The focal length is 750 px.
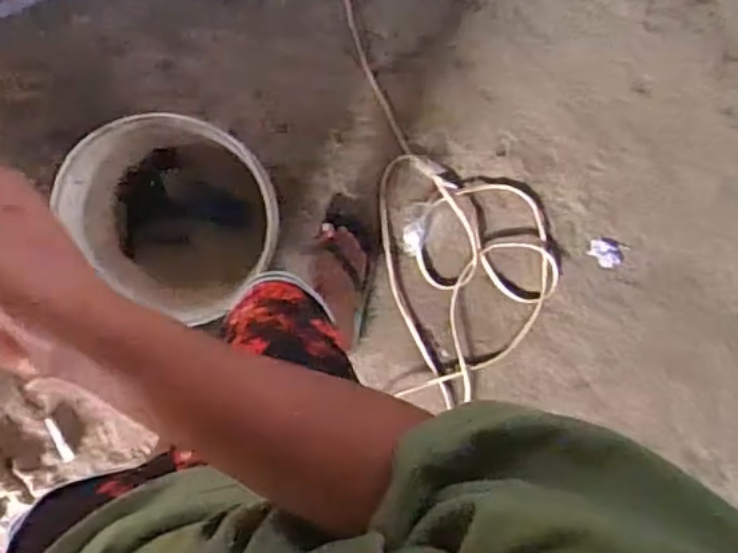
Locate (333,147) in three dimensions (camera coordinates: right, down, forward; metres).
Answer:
(-0.064, -0.233, 1.344)

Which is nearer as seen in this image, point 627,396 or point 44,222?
point 44,222

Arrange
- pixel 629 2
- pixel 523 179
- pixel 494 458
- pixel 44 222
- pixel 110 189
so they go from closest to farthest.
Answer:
pixel 44 222 < pixel 494 458 < pixel 110 189 < pixel 523 179 < pixel 629 2

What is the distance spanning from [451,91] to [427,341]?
447 mm

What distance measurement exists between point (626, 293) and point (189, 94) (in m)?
0.86

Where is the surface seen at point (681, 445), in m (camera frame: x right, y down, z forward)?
(0.557, 0.302, 1.329)

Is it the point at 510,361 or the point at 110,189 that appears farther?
the point at 510,361

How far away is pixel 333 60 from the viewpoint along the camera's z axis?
52.37 inches

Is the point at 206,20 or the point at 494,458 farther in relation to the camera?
the point at 206,20

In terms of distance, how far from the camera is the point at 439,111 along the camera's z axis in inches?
52.45

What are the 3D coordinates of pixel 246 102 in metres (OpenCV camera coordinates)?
(-0.224, -0.319, 1.363)

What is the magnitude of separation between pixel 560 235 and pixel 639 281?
0.521 ft

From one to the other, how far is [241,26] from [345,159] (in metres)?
0.30

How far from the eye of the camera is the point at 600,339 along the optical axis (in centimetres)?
134.4

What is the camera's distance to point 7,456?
4.164 feet

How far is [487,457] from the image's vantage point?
39.2 centimetres

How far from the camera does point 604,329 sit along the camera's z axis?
1331 mm

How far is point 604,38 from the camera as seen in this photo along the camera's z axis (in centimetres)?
150.2

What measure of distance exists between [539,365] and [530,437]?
1.05 meters

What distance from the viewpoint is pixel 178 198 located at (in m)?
1.24

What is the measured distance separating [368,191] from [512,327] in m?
0.36

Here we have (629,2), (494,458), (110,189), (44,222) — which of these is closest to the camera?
(44,222)

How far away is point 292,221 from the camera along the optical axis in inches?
51.83
